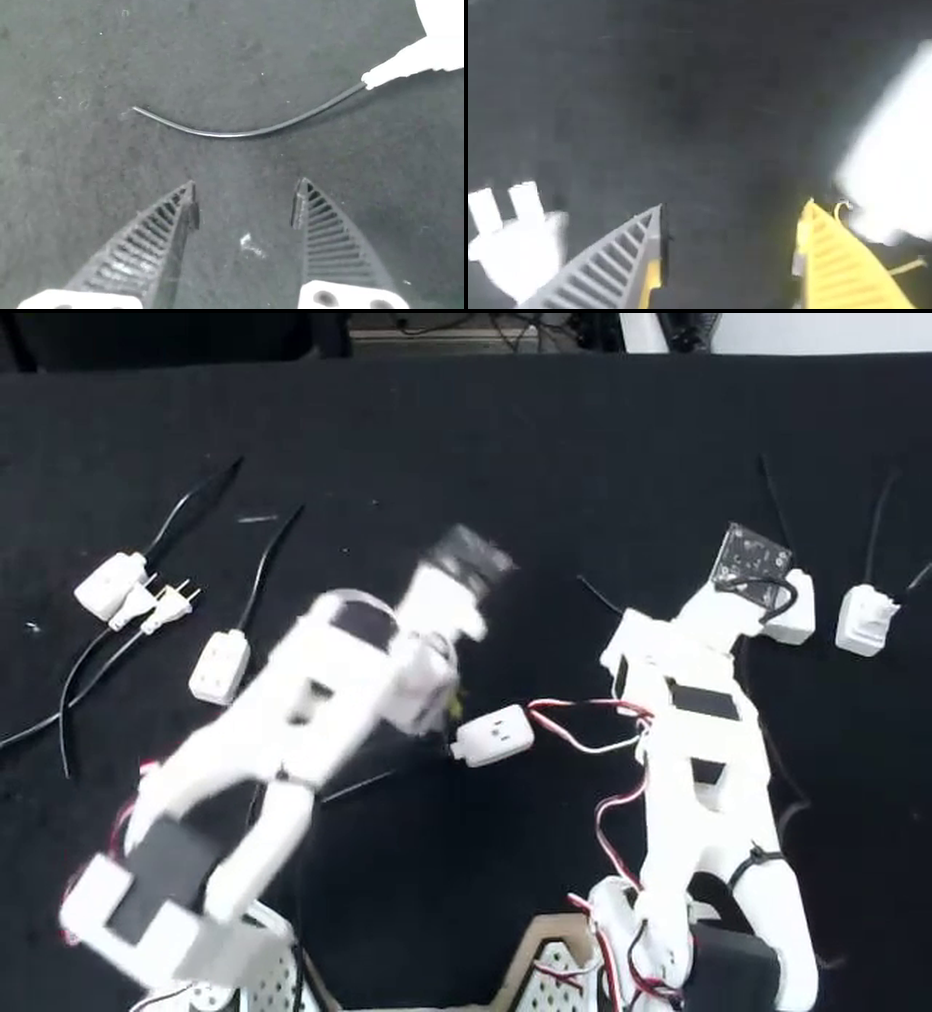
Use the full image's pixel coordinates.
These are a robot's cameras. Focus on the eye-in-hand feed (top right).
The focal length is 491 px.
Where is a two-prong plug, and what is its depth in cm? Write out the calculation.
Pixel: (517, 242)
Edges: (481, 266), (541, 204)
Size in the image = √((541 - 481)² + (266 - 204)²) = 86 px
Actual size ≈ 3.0 cm
Distance from the camera = focal length × actual size / size in the image = 491 × 3.0 / 86 = 17.1 cm
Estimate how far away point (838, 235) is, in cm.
11.6
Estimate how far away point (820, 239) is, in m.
0.116
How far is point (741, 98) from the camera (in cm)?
15.0
